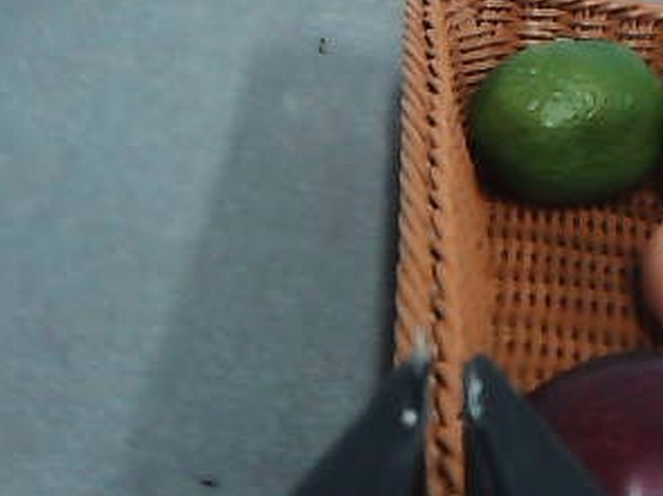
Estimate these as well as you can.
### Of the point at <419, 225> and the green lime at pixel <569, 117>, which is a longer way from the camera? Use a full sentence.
As for the point at <419, 225> and the green lime at pixel <569, 117>, the farther away is the green lime at pixel <569, 117>.

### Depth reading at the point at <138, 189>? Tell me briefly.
The point at <138, 189> is at a depth of 36.2 cm.

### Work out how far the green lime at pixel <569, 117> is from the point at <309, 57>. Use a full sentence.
Taking depth into account, the green lime at pixel <569, 117> and the point at <309, 57> are 16.1 cm apart.

